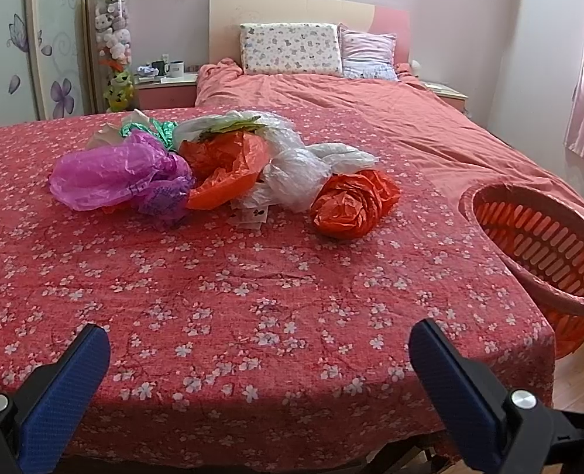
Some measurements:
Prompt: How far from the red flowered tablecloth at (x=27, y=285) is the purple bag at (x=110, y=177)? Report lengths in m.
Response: About 0.131 meters

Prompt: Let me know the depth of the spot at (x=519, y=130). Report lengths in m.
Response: About 2.661 meters

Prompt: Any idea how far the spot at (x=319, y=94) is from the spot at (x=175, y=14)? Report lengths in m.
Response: About 1.245 meters

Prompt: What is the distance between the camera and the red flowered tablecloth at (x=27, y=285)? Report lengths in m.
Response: About 0.233 meters

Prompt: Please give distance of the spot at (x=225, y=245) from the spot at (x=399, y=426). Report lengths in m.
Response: About 0.207 meters

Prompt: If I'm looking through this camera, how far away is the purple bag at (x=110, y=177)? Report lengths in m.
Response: About 0.312 meters

